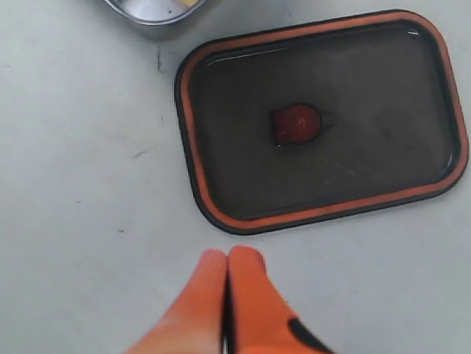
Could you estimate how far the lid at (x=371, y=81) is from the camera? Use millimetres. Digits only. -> 348
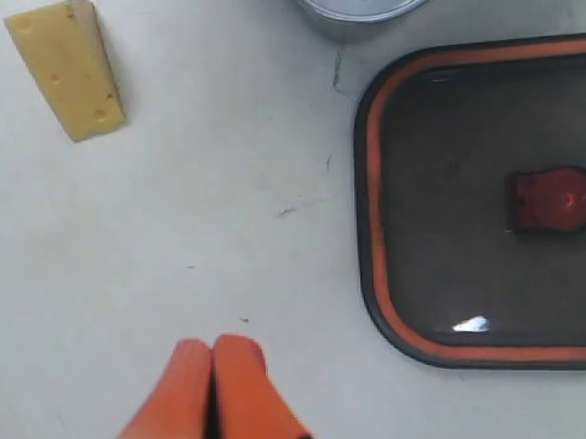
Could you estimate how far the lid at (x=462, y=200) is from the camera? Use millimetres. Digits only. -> 294
